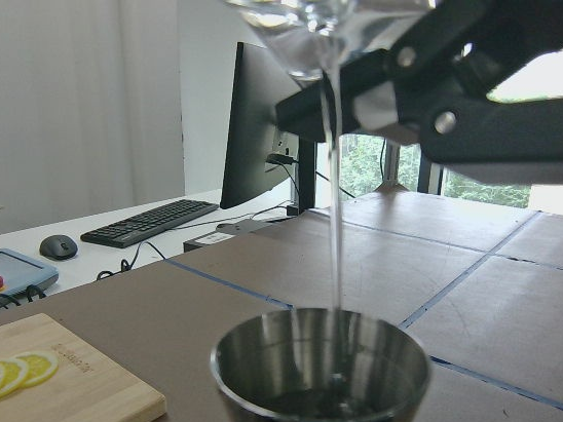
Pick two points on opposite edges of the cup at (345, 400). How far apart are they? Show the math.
Actual size: about 4.5 cm
Opposite edges: (224, 400), (419, 400)
Size in pixels = 419 - 224 = 195 px
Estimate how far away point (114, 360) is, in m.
0.50
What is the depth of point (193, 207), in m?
1.47
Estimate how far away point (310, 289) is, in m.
0.68
